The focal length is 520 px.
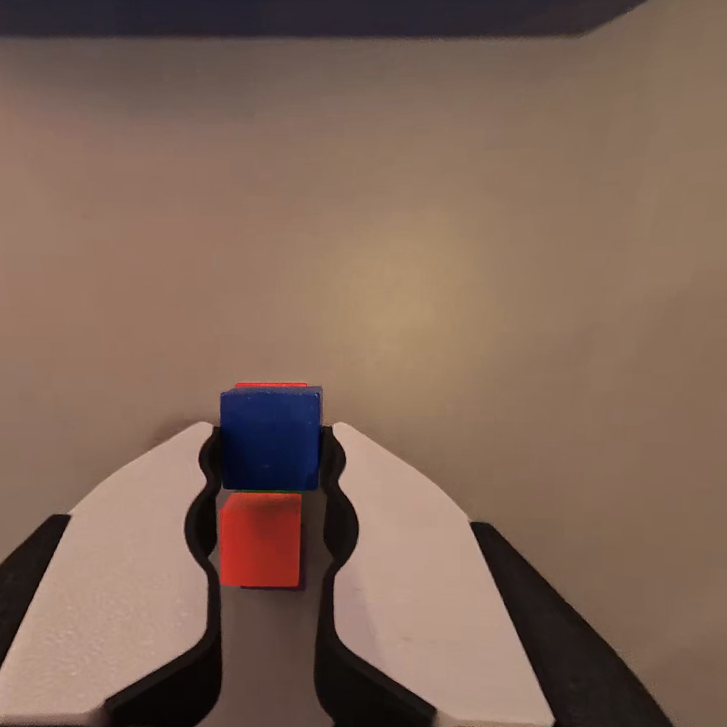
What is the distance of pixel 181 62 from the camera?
8.10 inches

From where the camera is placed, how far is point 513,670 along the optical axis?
0.07 meters

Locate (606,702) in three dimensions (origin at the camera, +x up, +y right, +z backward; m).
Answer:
(-0.043, 0.030, -0.064)

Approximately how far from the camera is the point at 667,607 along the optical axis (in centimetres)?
21.7

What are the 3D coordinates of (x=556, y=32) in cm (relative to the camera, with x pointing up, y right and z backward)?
(10.9, 6.2, -22.1)

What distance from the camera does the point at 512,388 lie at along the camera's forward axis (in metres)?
0.21

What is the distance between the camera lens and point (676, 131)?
22.4 cm

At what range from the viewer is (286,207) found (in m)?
0.21

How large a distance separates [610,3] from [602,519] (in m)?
0.18

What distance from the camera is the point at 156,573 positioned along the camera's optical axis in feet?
0.24

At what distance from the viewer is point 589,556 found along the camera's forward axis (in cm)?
21.5

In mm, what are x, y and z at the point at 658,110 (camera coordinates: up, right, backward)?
(83, 99, -224)

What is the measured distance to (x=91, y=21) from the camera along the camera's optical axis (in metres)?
0.20
